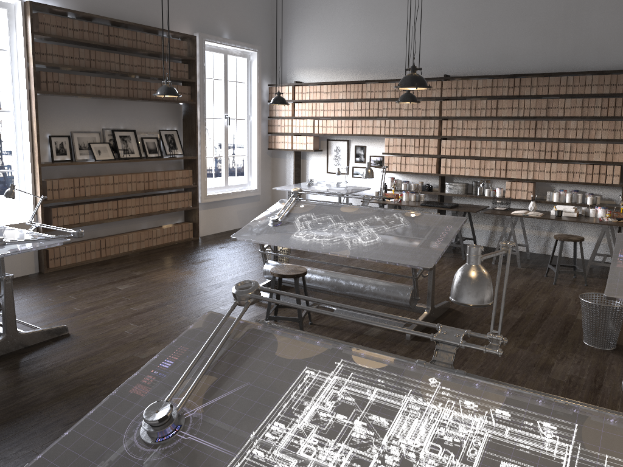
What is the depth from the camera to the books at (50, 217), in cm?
634.0
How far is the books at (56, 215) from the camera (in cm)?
640.0
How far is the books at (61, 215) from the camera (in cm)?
646.2
